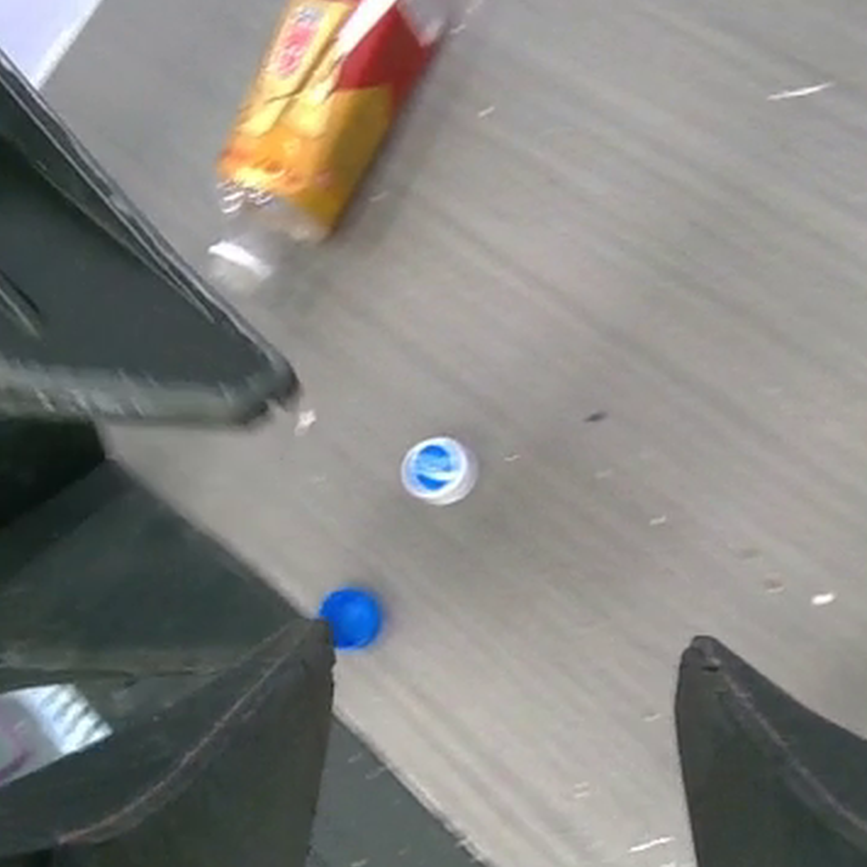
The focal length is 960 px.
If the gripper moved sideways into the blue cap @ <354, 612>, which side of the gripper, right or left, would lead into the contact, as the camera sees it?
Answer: Left
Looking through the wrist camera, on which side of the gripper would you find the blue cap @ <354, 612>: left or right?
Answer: Left
